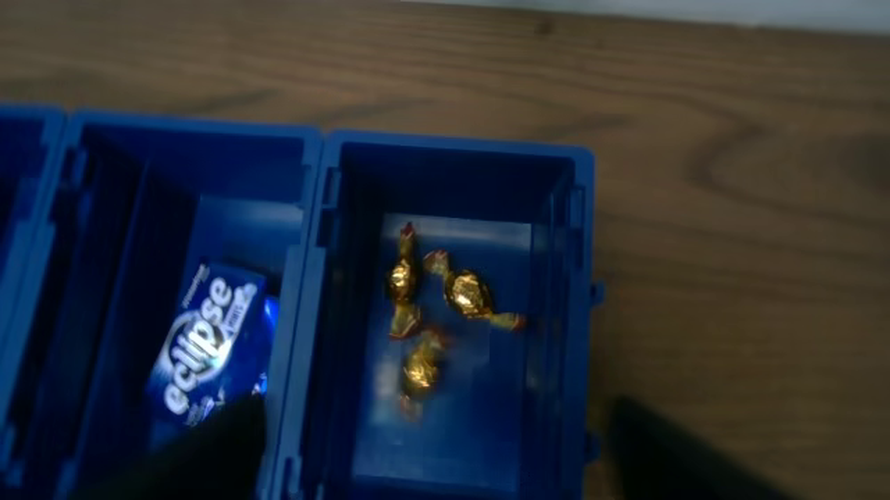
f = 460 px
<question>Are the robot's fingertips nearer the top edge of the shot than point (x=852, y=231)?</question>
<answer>No</answer>
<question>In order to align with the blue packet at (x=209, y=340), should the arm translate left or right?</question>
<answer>Left</answer>
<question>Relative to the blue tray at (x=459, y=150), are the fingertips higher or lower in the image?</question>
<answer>Lower</answer>
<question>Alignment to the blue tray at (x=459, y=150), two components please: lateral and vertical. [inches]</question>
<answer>Right by 0.2 inches and up by 1.1 inches</answer>
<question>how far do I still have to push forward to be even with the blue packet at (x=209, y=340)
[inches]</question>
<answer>3.4 inches</answer>
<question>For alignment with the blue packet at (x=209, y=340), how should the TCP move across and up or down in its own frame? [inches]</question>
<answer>Left by 4.2 inches and down by 2.3 inches</answer>
